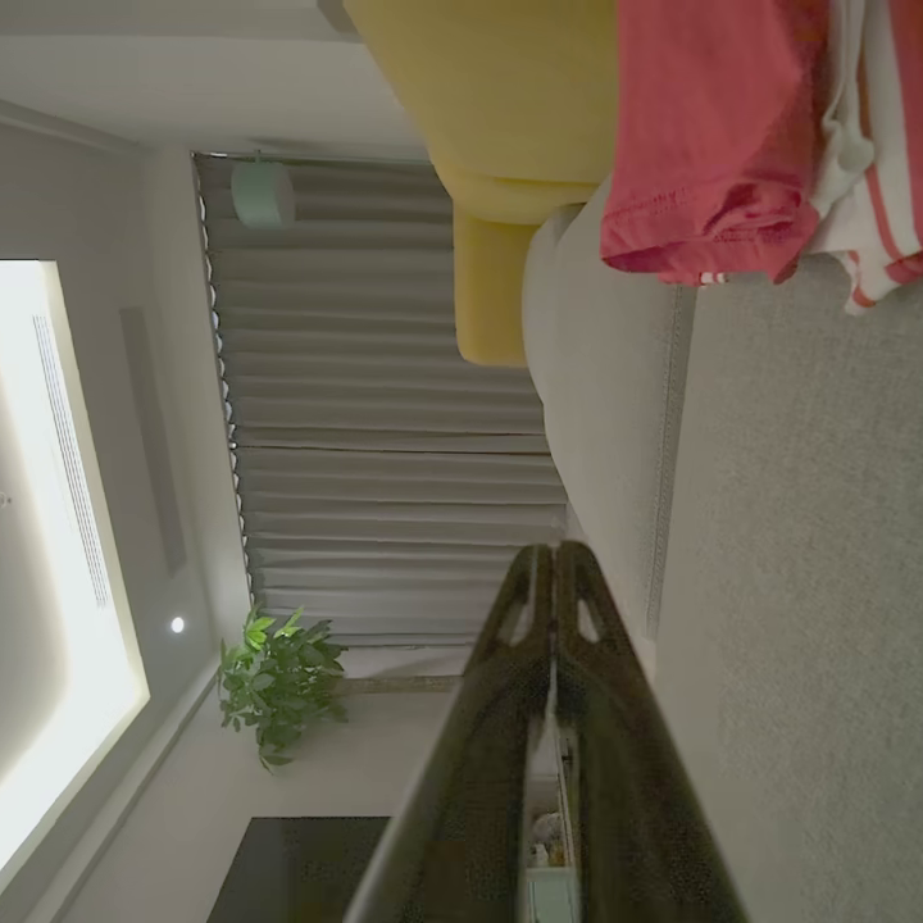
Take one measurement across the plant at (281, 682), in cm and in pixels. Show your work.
Real size: about 71.3 cm
Opposite edges: (281, 627), (283, 764)
Size in pixels = sqrt((283 - 281)^2 + (764 - 627)^2) = 137 px
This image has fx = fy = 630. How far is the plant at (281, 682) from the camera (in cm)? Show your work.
Depth = focal length * real size / size in pixels = 630 * 71.3 / 137 = 327.9 cm
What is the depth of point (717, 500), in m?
0.302
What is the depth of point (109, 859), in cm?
261.8
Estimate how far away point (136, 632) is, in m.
3.188
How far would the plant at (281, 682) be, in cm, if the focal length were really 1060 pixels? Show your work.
Depth = focal length * real size / size in pixels = 1060 * 71.3 / 137 = 551.7 cm
